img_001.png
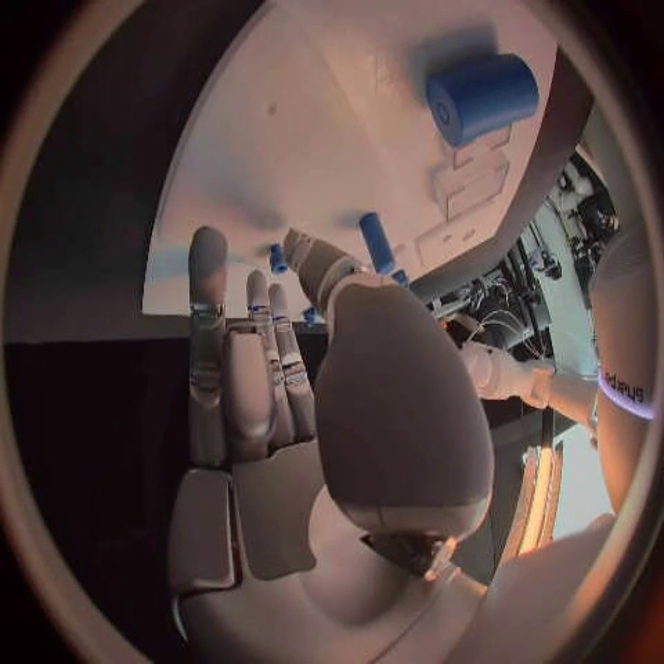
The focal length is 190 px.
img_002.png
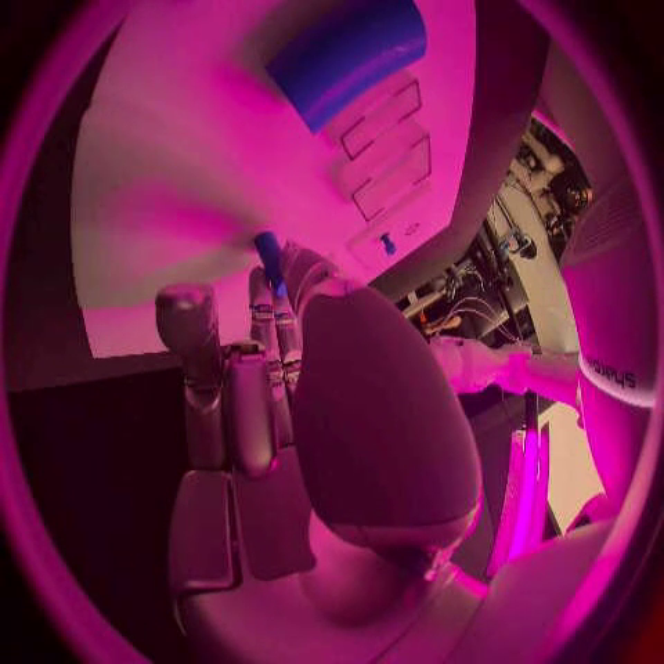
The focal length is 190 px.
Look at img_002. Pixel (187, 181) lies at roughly 7.2 cm from the camera.
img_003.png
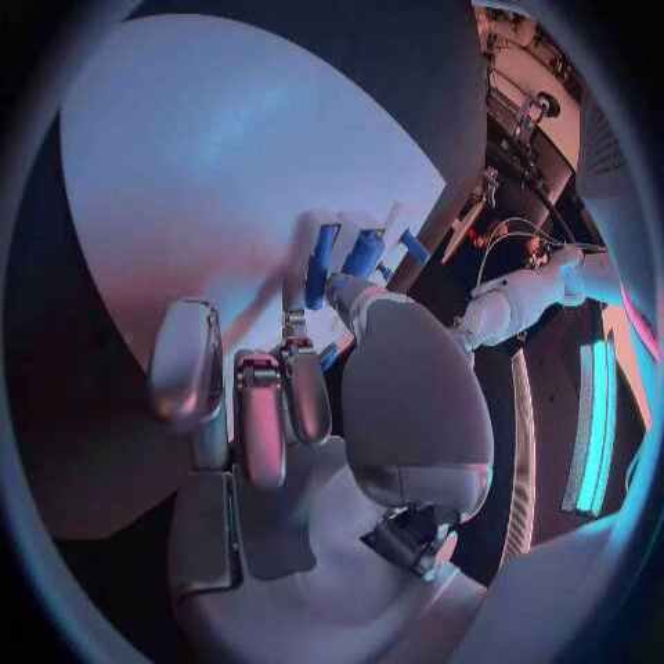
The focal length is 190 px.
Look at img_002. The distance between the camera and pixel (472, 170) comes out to 16.5 cm.
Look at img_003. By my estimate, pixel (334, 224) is 10.9 cm from the camera.
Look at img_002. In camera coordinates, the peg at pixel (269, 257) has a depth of 12.4 cm.
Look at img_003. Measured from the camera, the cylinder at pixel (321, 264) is 12.0 cm away.
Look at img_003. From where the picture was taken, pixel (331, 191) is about 10.7 cm away.
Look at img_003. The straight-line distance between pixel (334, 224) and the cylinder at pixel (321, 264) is 2.2 cm.
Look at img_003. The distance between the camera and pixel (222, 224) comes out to 7.3 cm.
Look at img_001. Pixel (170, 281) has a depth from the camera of 12.1 cm.
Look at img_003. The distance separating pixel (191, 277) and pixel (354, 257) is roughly 10.8 cm.
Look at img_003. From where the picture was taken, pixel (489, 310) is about 30.4 cm away.
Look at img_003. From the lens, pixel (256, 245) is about 9.6 cm away.
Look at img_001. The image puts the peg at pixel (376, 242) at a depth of 12.9 cm.
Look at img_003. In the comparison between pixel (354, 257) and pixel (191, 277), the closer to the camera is pixel (191, 277).
